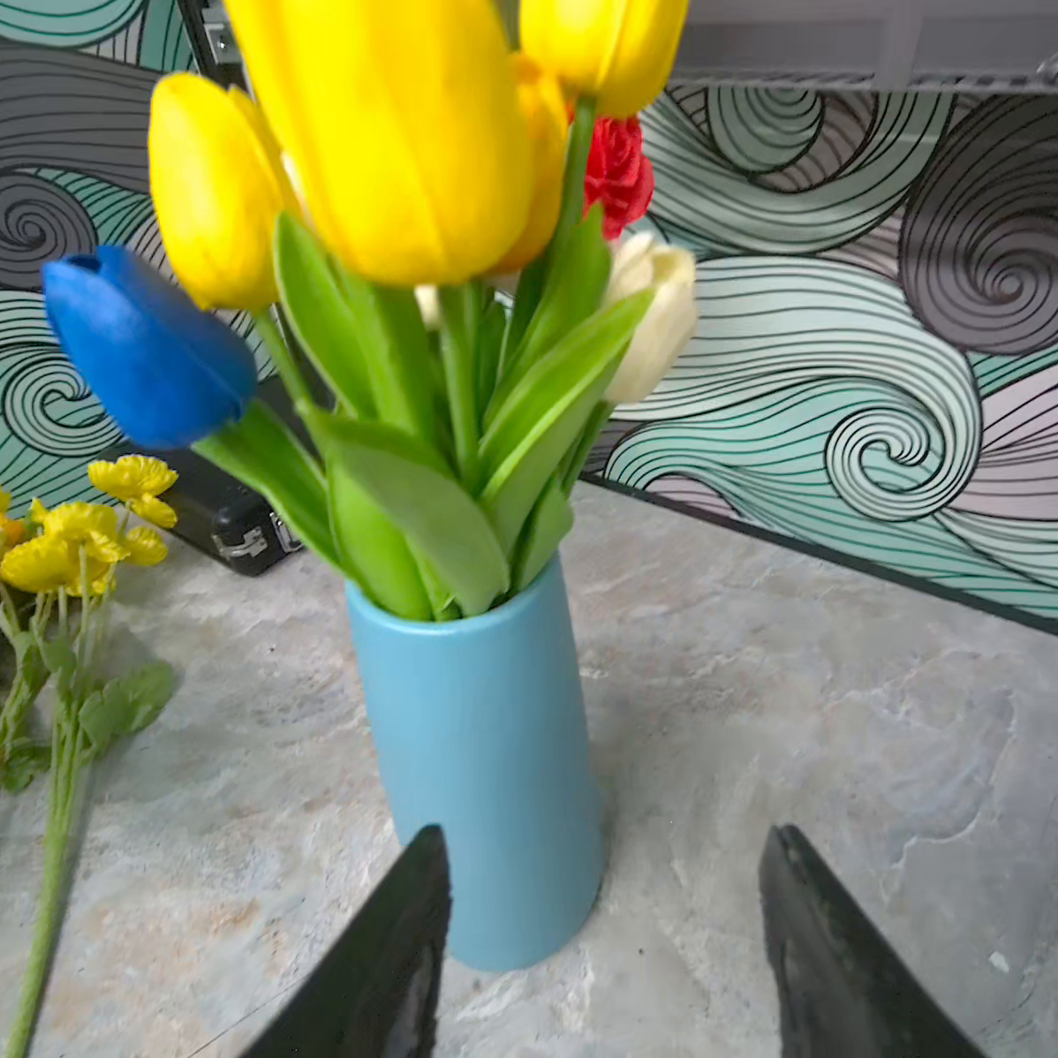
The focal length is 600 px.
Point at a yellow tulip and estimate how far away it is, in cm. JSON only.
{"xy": [380, 80], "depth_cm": 7.5}
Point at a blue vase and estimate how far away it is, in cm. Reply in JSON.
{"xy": [473, 688], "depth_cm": 19.8}
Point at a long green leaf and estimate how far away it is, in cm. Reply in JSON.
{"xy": [409, 481], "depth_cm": 11.8}
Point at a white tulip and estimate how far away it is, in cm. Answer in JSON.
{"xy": [650, 265], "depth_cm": 14.1}
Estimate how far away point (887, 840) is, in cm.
35.3
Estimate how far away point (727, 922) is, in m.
0.320
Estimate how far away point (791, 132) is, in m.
0.434
